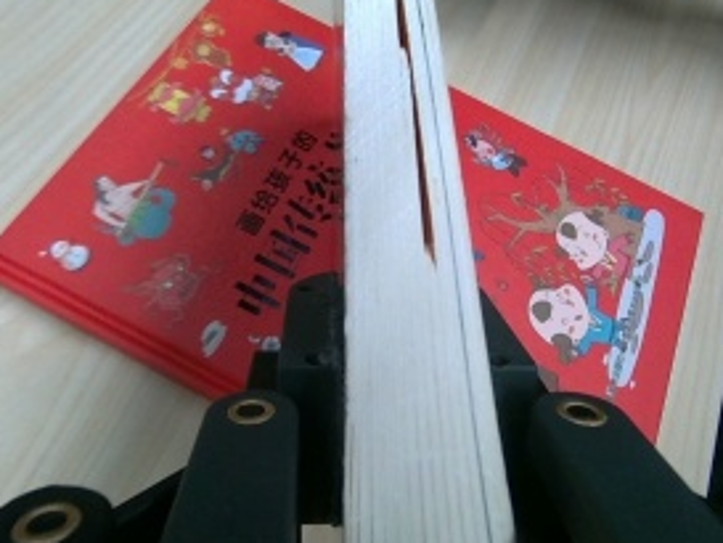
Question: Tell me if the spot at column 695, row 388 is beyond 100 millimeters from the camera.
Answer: yes

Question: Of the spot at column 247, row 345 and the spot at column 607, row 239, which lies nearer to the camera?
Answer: the spot at column 247, row 345

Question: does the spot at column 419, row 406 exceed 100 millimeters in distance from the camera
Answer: no

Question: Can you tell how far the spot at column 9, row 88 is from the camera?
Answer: 232 millimeters

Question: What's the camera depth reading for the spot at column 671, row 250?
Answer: 255 millimeters

